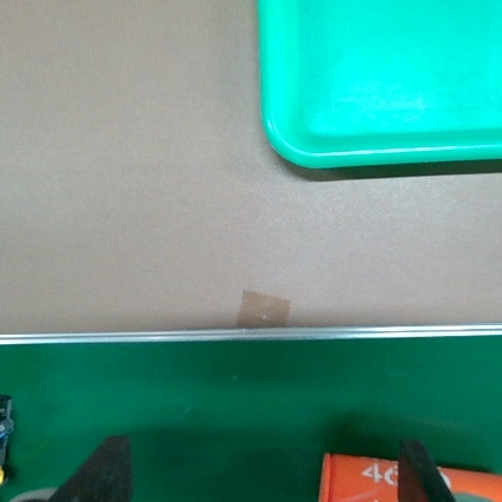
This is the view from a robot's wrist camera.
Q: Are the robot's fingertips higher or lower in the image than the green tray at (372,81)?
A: lower
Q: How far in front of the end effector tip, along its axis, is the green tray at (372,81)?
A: 11.9 centimetres
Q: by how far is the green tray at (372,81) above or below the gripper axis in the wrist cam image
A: 16.5 centimetres up
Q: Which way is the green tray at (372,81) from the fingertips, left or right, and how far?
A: 5.5 centimetres to the right
